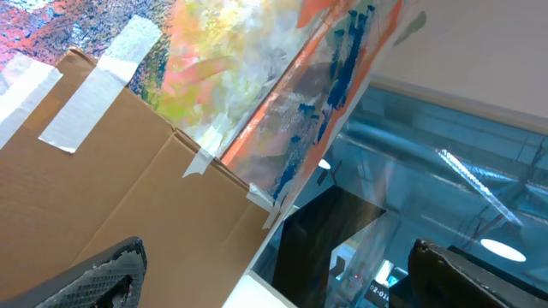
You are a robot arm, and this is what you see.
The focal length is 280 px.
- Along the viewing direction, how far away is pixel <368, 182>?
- Roughly 41.9 inches
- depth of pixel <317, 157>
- Roughly 42.7 inches
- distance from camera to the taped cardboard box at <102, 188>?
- Roughly 18.5 inches
